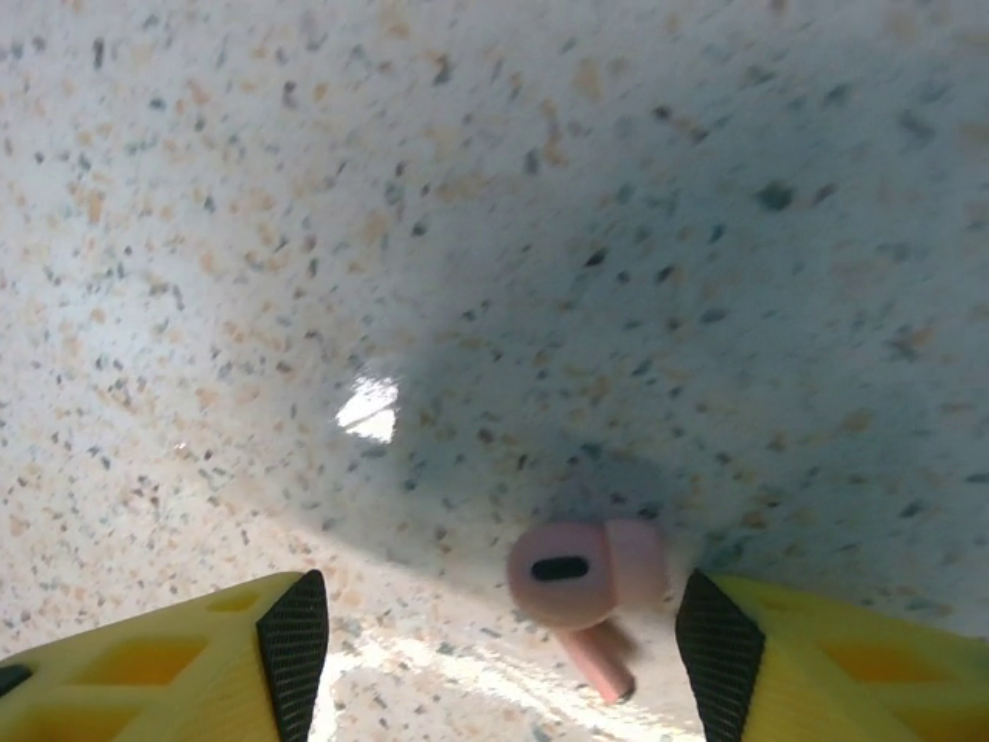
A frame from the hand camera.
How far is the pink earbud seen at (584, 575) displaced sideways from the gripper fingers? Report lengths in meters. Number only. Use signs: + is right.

+0.01

